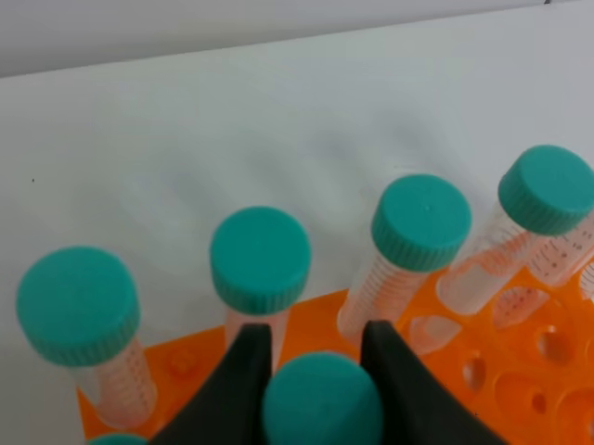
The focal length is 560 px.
Locate a test tube with one point. Answer "N/A" if you can't see it. -> 321,398
